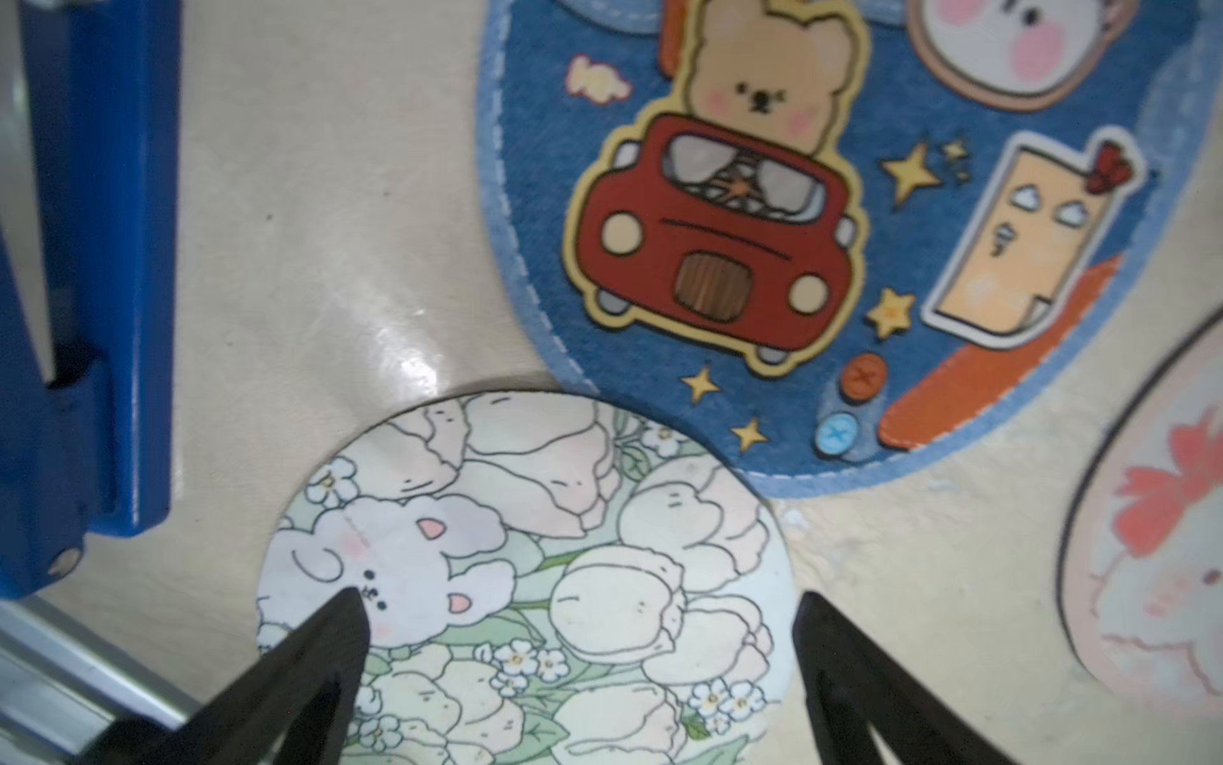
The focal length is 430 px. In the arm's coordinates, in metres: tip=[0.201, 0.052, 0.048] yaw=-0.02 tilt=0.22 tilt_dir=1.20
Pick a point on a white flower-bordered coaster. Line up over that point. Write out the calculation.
White flower-bordered coaster: at (558, 553)
Where the gripper would land: (589, 516)
Error right in the picture: about -0.010 m
Error up in the picture: about -0.013 m
Picture right, in the arm's axes = (cos(yaw), sin(yaw)) = (cos(-0.02), sin(-0.02)) = (1.000, -0.020)
Picture up, in the arm's axes = (-sin(yaw), cos(yaw)) = (0.020, 1.000)
Move = error right * picture right + error up * picture up = -0.010 * (1.000, -0.020) + (-0.013) * (0.020, 1.000) = (-0.010, -0.013) m
Goal = tip + move = (0.201, 0.052) + (-0.010, -0.013) = (0.191, 0.039) m
Distance to move = sqrt((-0.010)^2 + (-0.013)^2) = 0.016 m
Already lined up (within 0.02 m)? 0.016 < 0.02, so yes
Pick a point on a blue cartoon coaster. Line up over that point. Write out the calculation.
Blue cartoon coaster: at (830, 213)
Where the gripper would land: (589, 516)
Error right in the picture: about 0.062 m
Error up in the picture: about 0.081 m
Picture right, in the arm's axes = (cos(yaw), sin(yaw)) = (cos(-0.02), sin(-0.02)) = (1.000, -0.020)
Picture up, in the arm's axes = (-sin(yaw), cos(yaw)) = (0.020, 1.000)
Move = error right * picture right + error up * picture up = 0.062 * (1.000, -0.020) + 0.081 * (0.020, 1.000) = (0.064, 0.080) m
Goal = tip + move = (0.201, 0.052) + (0.064, 0.080) = (0.265, 0.132) m
Distance to move = sqrt(0.064^2 + 0.080^2) = 0.102 m
Already lined up (within 0.02 m)? 0.102 >= 0.02, so no
